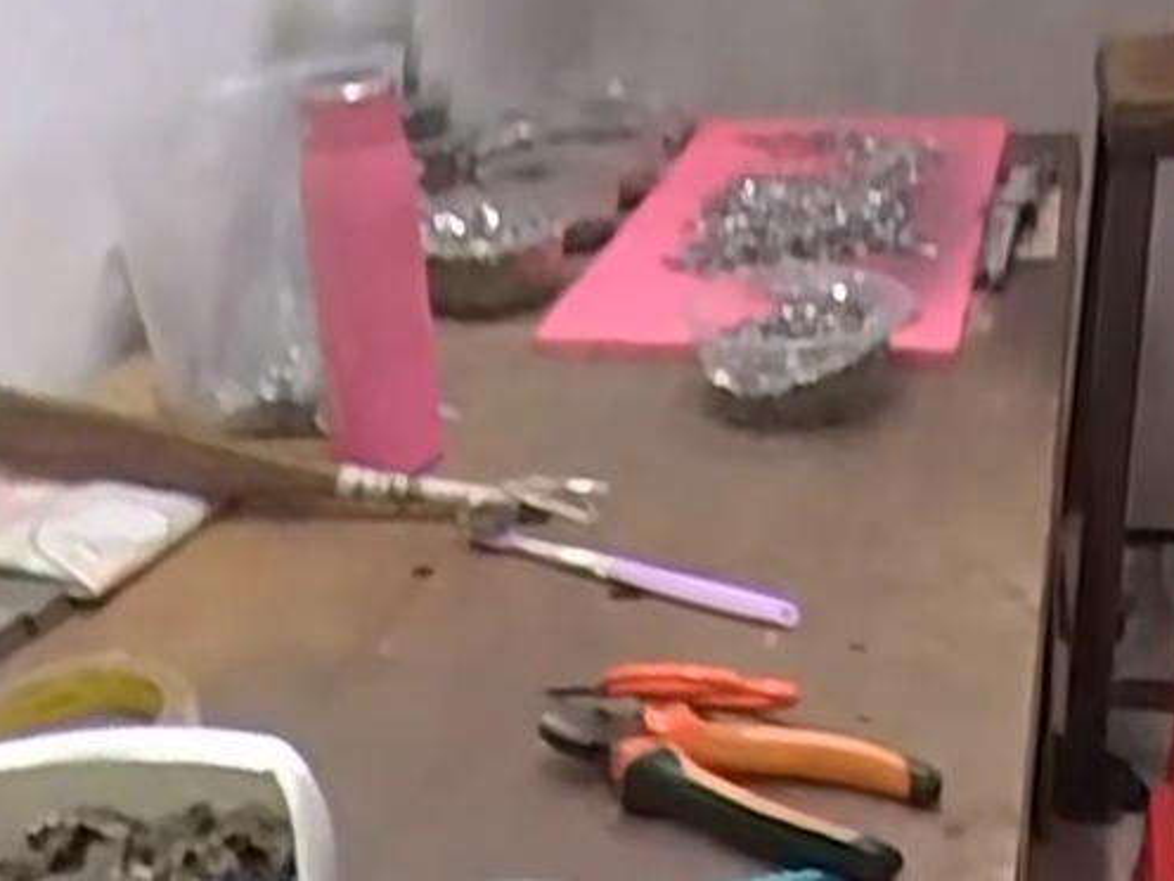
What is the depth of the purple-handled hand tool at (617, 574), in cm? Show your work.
Edges: (471, 537), (800, 620)
Actual span across the line of sight: about 16.2 cm
Span in pixels = sqrt((800 - 471)^2 + (620 - 537)^2) = 339 px
Focal length: about 1740 px
Depth = focal length * actual span / span in pixels = 1740 * 16.2 / 339 = 83.2 cm
